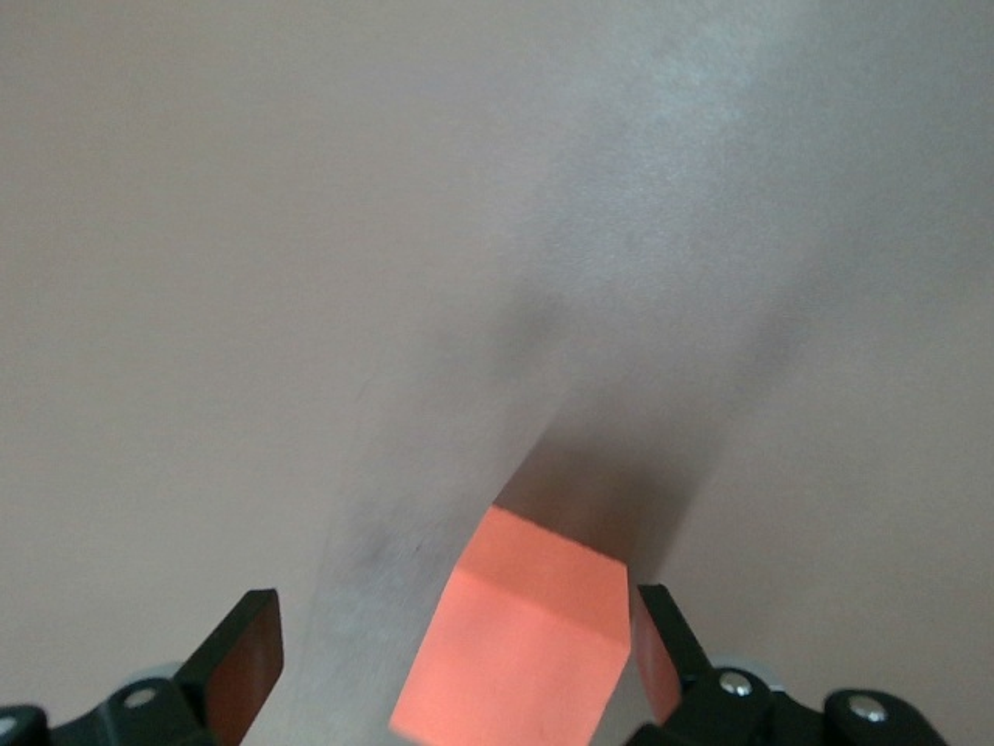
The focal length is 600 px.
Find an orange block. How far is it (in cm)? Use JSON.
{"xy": [522, 653], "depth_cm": 18.0}
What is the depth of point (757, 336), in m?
0.215
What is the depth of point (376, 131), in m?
0.230
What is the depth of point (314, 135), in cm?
23.4
